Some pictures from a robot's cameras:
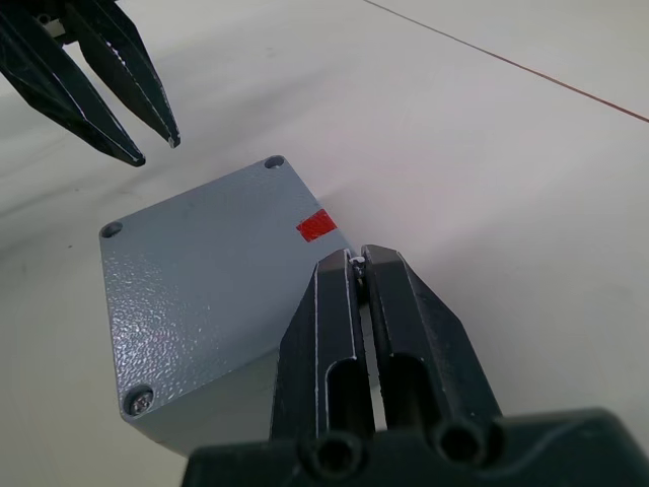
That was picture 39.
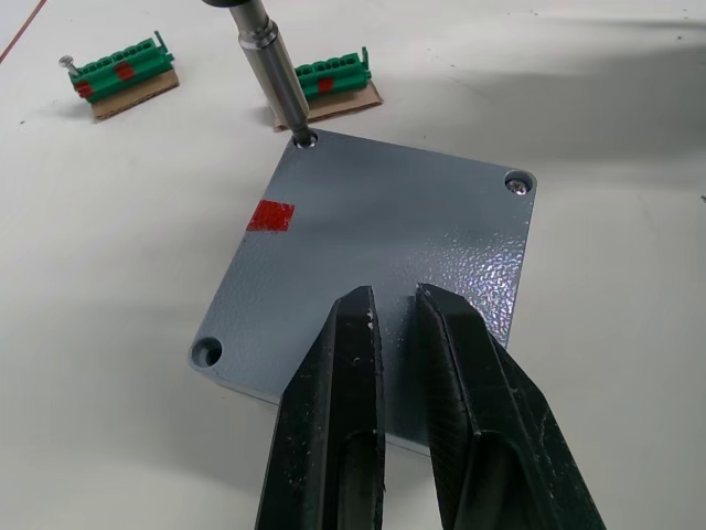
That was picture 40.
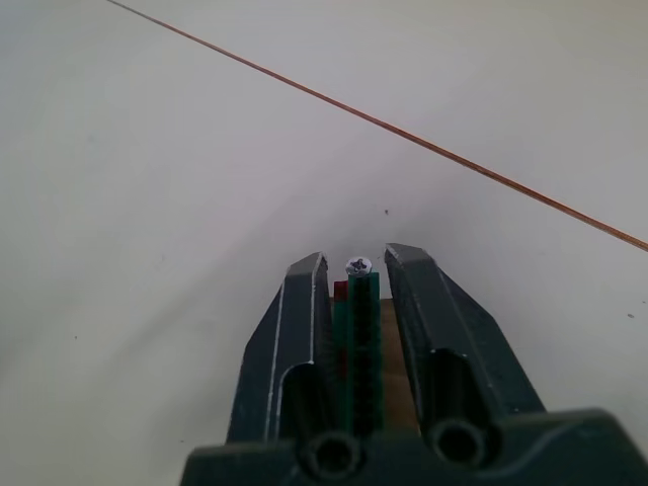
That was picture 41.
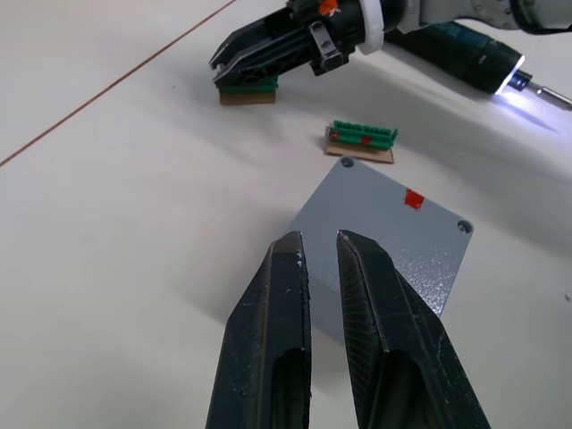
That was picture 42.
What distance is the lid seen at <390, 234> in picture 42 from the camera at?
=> ~16.7 centimeters
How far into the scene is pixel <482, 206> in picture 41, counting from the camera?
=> ~14.3 centimeters
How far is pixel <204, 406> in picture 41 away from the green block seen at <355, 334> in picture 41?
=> ~4.7 centimeters
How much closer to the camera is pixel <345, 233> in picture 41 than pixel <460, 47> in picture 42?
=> 17.1 centimeters
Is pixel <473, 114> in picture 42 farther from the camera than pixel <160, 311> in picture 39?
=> Yes
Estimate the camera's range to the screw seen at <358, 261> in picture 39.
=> ~10.5 centimeters
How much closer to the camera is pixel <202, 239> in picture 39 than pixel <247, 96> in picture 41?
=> 6.5 centimeters
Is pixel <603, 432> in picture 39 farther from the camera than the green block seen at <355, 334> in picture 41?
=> No
